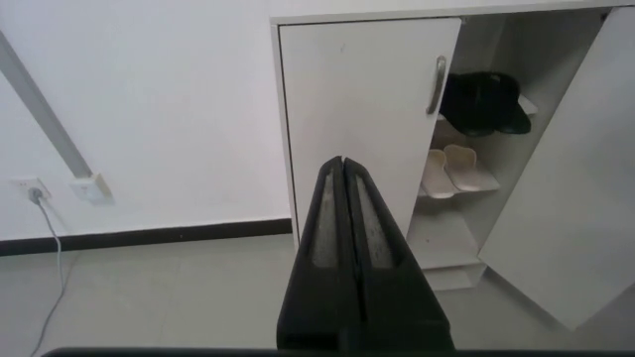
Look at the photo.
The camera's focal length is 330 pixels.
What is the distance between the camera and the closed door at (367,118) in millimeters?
466 mm
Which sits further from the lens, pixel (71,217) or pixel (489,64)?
Pixel (71,217)
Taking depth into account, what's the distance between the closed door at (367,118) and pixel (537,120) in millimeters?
350 mm
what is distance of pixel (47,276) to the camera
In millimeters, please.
934 mm
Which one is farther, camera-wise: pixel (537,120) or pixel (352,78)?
Pixel (537,120)
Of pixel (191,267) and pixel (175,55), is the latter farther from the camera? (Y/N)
N
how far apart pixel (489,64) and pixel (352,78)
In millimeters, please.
462 mm
